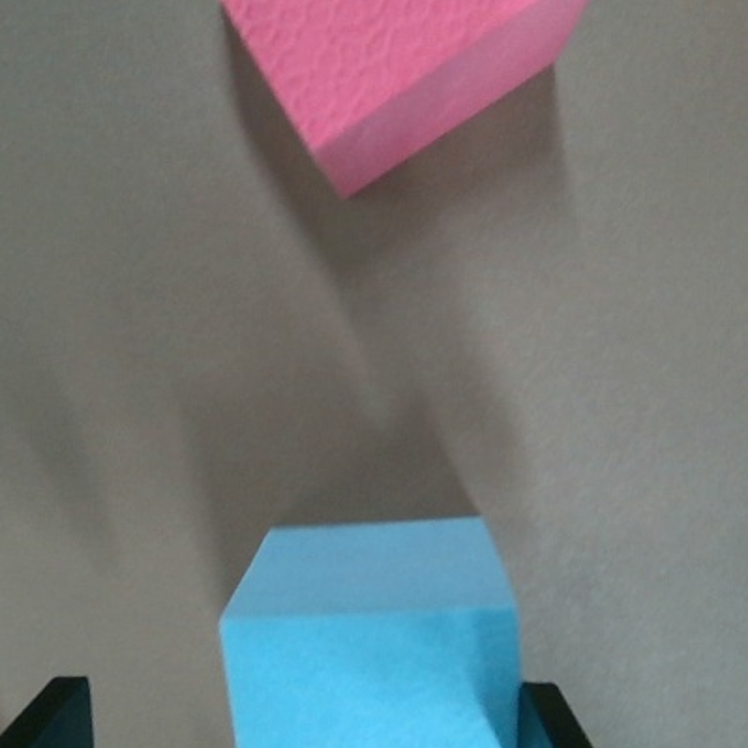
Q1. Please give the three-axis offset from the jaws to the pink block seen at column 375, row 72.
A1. 15 millimeters right, 128 millimeters up and 32 millimeters back, relative to the hand.

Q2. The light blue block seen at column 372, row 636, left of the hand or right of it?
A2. Should be right.

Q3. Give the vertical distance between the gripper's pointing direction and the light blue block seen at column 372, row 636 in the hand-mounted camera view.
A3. It's 27 millimeters up.

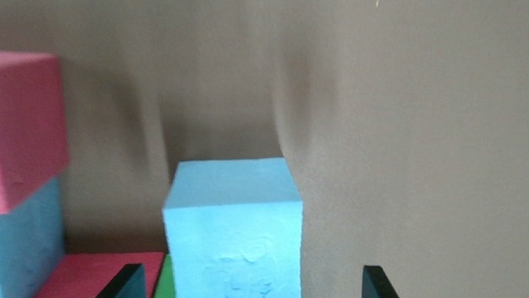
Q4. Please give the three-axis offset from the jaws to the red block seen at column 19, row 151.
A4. 101 millimeters left, 60 millimeters up and 1 millimeter back, relative to the hand.

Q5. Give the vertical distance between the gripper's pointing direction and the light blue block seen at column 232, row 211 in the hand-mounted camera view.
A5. It's 37 millimeters up.

